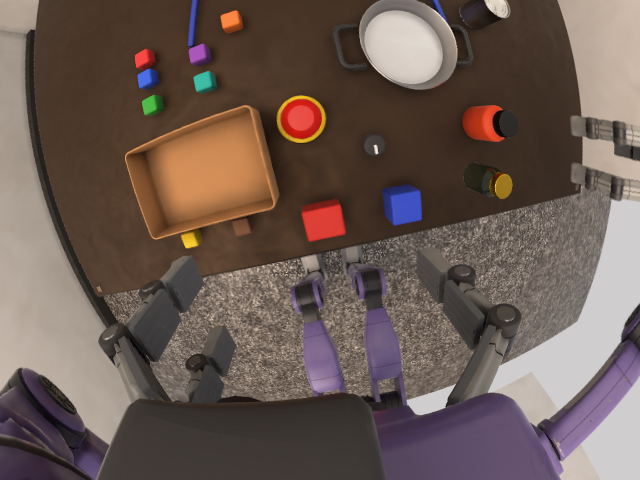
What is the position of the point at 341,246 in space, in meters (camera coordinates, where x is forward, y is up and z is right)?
(0.450, -0.011, 0.038)

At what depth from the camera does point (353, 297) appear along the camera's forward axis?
4.561 ft

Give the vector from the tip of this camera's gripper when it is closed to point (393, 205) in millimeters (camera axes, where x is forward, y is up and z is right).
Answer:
(223, 80, 114)

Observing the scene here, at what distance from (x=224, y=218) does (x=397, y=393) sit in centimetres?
71.1

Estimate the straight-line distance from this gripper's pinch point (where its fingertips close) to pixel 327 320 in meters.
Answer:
1.366

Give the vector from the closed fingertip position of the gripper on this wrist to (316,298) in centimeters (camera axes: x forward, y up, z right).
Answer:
(62.6, -15.1, -0.6)

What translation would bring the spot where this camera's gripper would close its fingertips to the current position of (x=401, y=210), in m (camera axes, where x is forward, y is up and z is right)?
(0.226, 0.073, 0.128)

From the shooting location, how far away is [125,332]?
0.078 metres

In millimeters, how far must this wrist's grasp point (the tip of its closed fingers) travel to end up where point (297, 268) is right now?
1161

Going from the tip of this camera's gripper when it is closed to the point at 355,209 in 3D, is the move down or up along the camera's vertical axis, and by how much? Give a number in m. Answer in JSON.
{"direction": "up", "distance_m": 0.079}

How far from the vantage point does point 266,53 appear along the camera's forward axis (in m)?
0.319

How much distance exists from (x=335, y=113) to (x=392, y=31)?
0.175m

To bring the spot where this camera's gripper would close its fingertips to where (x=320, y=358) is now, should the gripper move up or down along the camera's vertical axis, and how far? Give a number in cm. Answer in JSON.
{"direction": "down", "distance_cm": 32.1}

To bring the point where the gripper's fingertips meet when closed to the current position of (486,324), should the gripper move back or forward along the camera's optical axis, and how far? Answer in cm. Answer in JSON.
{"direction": "back", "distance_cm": 6.6}

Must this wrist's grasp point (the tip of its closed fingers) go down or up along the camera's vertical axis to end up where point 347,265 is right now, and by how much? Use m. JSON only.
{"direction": "down", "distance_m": 0.092}

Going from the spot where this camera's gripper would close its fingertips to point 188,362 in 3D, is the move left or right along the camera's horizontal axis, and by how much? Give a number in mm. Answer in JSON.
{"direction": "left", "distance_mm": 74}

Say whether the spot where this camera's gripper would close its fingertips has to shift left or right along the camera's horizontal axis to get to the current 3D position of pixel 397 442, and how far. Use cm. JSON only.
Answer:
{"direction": "right", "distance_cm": 1.7}

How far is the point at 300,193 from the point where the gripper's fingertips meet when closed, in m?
0.280

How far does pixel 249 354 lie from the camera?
5.040 ft

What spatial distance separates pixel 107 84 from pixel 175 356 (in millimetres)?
1808
